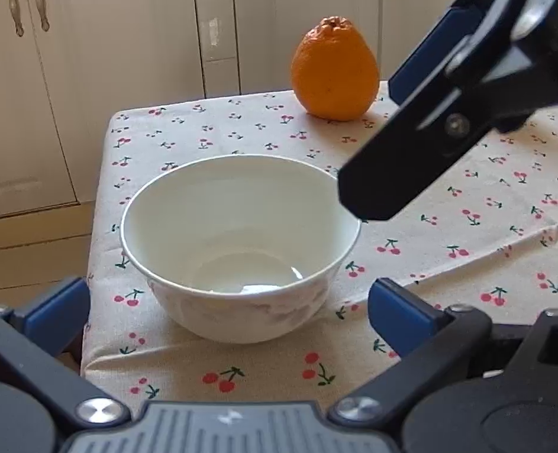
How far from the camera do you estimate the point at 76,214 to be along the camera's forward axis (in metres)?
1.079

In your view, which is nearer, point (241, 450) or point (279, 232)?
point (241, 450)

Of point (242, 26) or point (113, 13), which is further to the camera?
point (242, 26)

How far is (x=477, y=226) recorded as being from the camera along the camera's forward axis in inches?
10.76

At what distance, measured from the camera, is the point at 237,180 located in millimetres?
238

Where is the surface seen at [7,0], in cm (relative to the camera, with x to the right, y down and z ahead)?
(-57.4, -47.4, 72.0)

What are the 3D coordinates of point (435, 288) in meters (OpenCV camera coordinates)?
(0.086, 0.035, 0.231)

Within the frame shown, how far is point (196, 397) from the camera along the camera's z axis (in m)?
0.179

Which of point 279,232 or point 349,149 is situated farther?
point 349,149

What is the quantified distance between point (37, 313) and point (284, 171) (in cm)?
15.7

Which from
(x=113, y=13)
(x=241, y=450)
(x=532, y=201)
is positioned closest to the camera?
(x=241, y=450)

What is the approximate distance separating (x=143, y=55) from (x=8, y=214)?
22.34 inches

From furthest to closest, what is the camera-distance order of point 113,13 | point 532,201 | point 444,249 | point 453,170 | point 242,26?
point 242,26 > point 113,13 > point 453,170 > point 532,201 > point 444,249

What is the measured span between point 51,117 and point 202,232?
0.871m

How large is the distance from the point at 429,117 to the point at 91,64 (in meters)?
0.963

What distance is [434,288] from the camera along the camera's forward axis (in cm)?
23.1

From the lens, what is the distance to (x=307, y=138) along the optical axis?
37.2 centimetres

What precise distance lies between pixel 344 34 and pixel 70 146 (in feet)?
2.757

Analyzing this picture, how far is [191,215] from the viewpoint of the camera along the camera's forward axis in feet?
0.763

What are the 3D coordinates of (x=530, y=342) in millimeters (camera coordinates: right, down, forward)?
(51, 25, 77)

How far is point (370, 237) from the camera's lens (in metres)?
0.266

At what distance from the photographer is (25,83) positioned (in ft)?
2.767

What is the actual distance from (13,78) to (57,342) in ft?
3.178
